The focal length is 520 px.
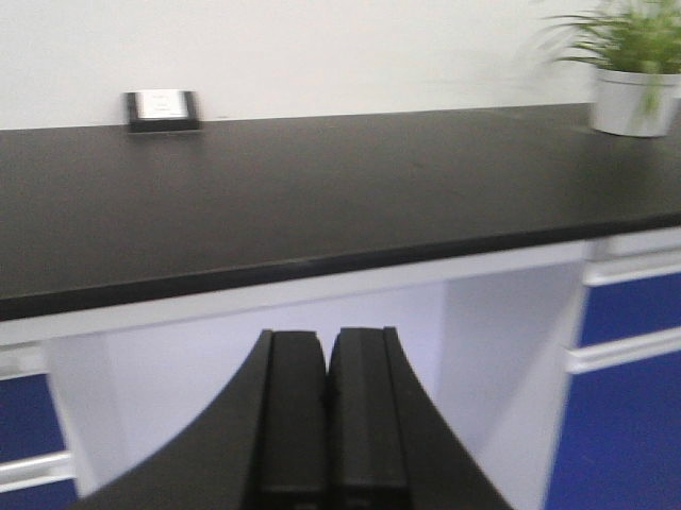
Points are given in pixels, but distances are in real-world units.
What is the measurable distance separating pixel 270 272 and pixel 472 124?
82.8 cm

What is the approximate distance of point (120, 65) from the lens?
1089mm

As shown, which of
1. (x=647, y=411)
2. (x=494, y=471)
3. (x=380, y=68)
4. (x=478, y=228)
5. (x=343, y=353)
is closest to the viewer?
(x=343, y=353)

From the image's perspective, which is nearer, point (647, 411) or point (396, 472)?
point (396, 472)

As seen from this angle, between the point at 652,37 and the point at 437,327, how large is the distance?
0.702 metres

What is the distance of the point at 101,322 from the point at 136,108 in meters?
0.682

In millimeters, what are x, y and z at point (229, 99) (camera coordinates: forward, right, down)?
(1183, -226, -299)

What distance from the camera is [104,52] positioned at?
1070 mm

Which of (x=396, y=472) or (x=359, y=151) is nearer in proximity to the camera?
(x=396, y=472)

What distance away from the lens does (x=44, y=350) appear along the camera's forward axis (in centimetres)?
54.3

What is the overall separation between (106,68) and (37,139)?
0.669 ft

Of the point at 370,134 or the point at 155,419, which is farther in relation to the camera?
the point at 370,134

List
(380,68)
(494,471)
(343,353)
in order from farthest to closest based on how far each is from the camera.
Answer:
(380,68), (494,471), (343,353)

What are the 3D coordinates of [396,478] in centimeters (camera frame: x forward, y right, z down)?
(7.5, 0.9, 3.5)

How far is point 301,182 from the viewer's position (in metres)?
0.801

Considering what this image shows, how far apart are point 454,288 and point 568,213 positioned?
14.05 inches

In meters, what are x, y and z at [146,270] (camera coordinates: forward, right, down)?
(0.532, -0.186, 0.040)

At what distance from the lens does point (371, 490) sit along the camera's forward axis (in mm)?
74

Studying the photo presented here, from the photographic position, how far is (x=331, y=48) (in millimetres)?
1211

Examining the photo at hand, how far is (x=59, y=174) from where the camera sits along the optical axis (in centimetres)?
81.2

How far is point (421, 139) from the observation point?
107.2 centimetres

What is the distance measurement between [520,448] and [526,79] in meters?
0.945

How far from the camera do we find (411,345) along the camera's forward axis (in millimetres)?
1123
